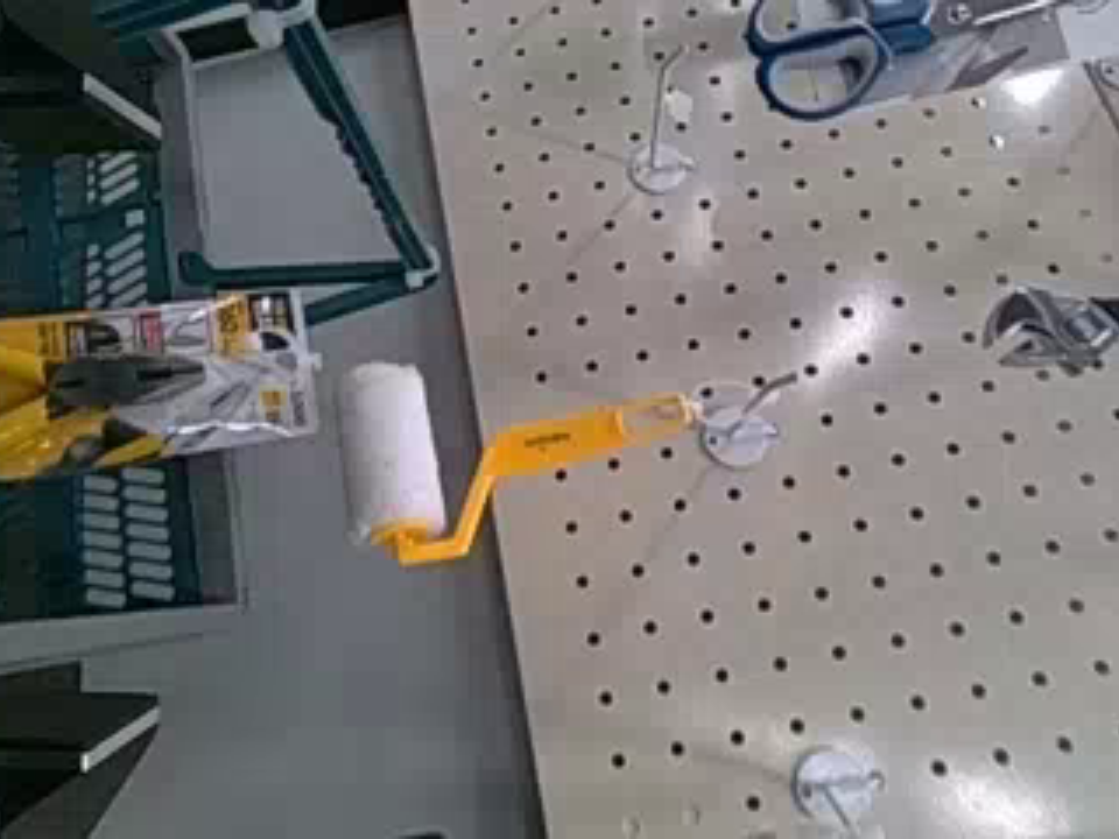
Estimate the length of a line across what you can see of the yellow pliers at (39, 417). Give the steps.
Real size ~ 4.9 cm
Opposite edges: (36, 472), (44, 357)
Size in the image = sqrt((44 - 36)**2 + (472 - 357)**2) = 115 px
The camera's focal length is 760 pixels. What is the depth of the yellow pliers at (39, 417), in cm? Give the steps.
Depth = focal length * real size / size in the image = 760 * 4.9 / 115 = 32.4 cm
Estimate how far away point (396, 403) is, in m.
0.341
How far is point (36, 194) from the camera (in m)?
0.381
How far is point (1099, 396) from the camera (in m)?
0.391
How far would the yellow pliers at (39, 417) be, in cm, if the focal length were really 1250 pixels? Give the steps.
Depth = focal length * real size / size in the image = 1250 * 4.9 / 115 = 53.3 cm
